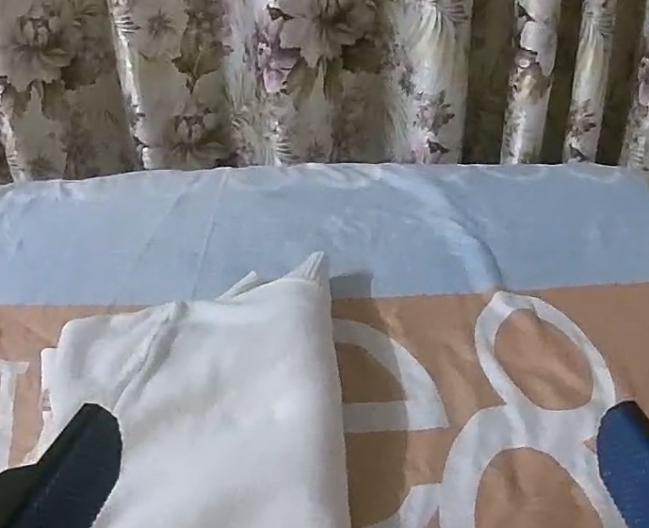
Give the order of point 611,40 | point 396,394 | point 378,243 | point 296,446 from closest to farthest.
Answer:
point 296,446 → point 396,394 → point 378,243 → point 611,40

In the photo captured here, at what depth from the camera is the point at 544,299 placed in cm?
47.8

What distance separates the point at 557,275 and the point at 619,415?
0.433 m

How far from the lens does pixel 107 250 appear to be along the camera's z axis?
0.570 m

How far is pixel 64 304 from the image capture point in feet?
1.651

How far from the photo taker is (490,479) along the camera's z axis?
0.342m

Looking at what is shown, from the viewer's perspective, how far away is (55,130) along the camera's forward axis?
847mm

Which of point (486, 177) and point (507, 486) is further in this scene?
point (486, 177)

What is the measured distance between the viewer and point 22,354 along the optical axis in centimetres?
45.0

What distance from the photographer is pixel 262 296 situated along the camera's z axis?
1.420 ft

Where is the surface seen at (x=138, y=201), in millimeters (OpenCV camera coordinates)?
(-213, -71, 641)

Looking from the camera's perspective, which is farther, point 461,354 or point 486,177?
point 486,177

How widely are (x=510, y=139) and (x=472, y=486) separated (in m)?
0.580

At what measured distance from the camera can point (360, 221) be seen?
0.592m

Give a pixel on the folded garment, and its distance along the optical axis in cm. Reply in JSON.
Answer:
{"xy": [231, 464], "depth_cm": 32.0}

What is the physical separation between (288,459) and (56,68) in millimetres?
756

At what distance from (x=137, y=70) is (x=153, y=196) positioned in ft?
0.840

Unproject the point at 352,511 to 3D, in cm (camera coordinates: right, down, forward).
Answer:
(1.6, 15.0, 33.1)
